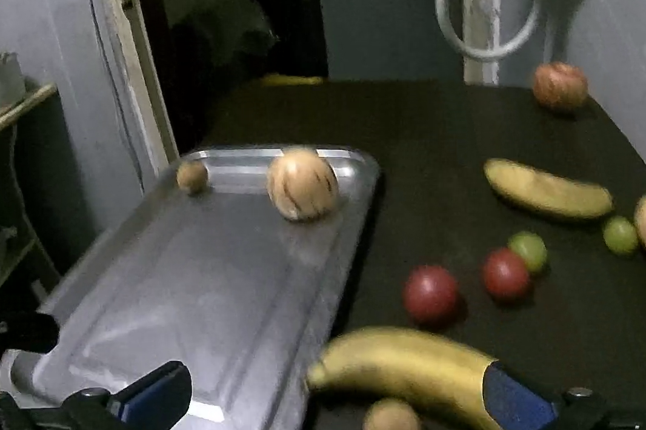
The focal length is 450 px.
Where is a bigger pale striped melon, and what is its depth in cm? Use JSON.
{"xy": [303, 192], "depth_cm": 33.1}
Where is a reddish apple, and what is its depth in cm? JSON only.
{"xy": [560, 86], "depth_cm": 44.1}
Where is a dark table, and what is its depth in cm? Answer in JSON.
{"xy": [605, 324], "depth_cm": 24.4}
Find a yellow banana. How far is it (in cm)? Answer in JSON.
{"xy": [411, 378], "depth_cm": 20.3}
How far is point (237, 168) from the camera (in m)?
0.429
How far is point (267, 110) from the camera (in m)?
0.541
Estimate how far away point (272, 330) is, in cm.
27.2
